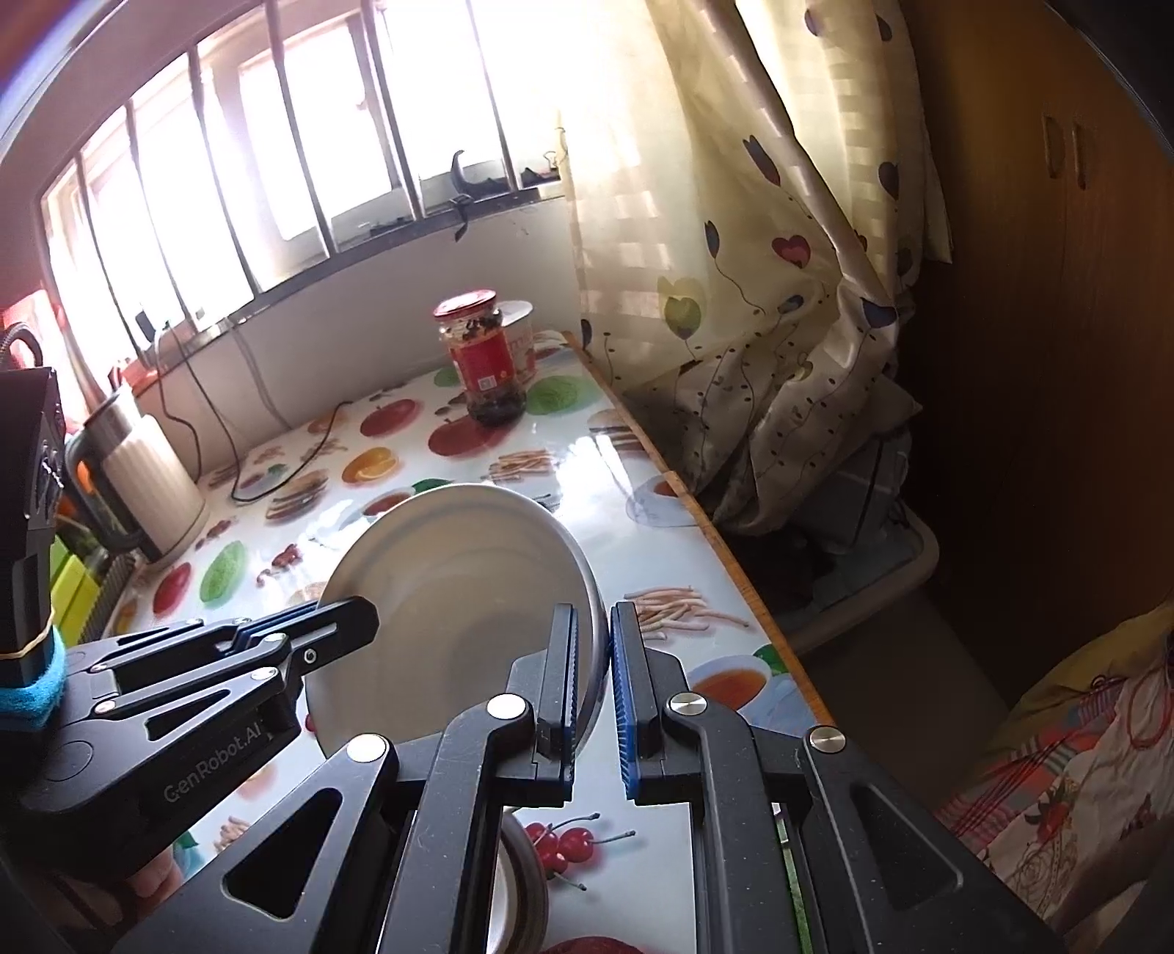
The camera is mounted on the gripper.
Is the red-lidded jar near (470, 319) too wide to fit between gripper fingers that open to 0.091 metres? (Y/N)
Answer:
N
For moving the red-lidded jar near (470, 319) to the white bowl near (467, 571), state the direction in the image: up or down.
Answer:
down
From where the camera sits, is the red-lidded jar near (470, 319) closer or farther than the white bowl near (467, 571)?
Answer:
farther
